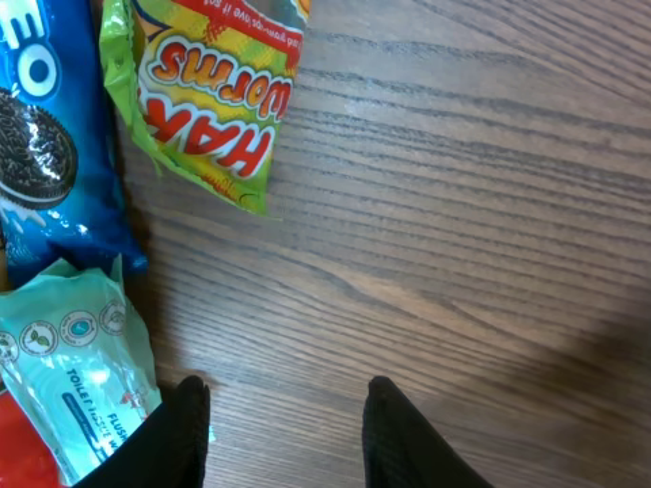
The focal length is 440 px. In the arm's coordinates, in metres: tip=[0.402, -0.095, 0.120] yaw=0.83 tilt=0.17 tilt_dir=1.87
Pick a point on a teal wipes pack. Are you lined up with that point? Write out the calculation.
Teal wipes pack: pixel (64, 330)
Where the gripper would land: (257, 235)
Offset right in the image ≈ -0.078 m
Offset up in the image ≈ -0.024 m
Image right, in the arm's axes = (cos(yaw), sin(yaw)) = (cos(0.83), sin(0.83)) = (0.675, 0.738)
Image up, in the arm's axes = (-sin(yaw), cos(yaw)) = (-0.738, 0.675)
Move = offset right × image right + offset up × image up = -0.078 × (0.675, 0.738) + (-0.024) × (-0.738, 0.675) = (-0.035, -0.074) m
Goal = tip + move = (0.402, -0.095) + (-0.035, -0.074) = (0.367, -0.169) m
Distance to move = √((-0.035)² + (-0.074)²) = 0.082 m
Lined up (within 0.02 m)? 0.082 ≥ 0.02, so no
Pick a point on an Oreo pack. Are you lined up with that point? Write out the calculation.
Oreo pack: pixel (27, 38)
Where the gripper would land: (257, 235)
Offset right in the image ≈ -0.081 m
Offset up in the image ≈ 0.082 m
Image right, in the arm's axes = (cos(yaw), sin(yaw)) = (cos(0.83), sin(0.83)) = (0.675, 0.738)
Image up, in the arm's axes = (-sin(yaw), cos(yaw)) = (-0.738, 0.675)
Move = offset right × image right + offset up × image up = -0.081 × (0.675, 0.738) + 0.082 × (-0.738, 0.675) = (-0.115, -0.004) m
Goal = tip + move = (0.402, -0.095) + (-0.115, -0.004) = (0.287, -0.099) m
Distance to move = √((-0.115)² + (-0.004)²) = 0.115 m
Lined up (within 0.02 m)? 0.115 ≥ 0.02, so no
